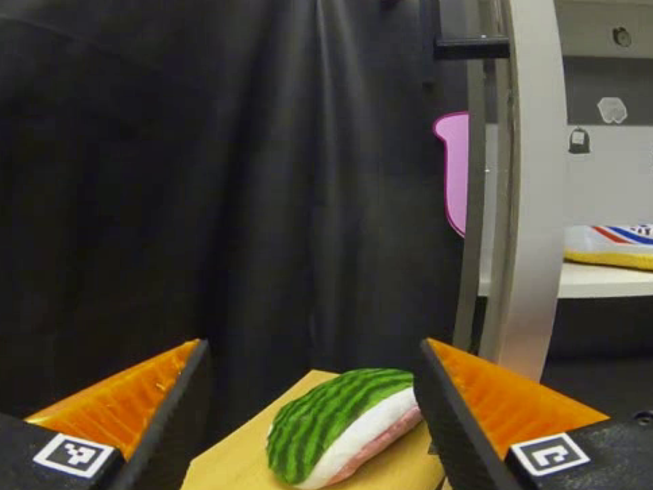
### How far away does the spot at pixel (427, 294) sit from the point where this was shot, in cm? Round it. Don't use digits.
One hundred five centimetres.

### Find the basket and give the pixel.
Not in the image.

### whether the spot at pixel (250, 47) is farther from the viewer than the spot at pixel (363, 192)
No.

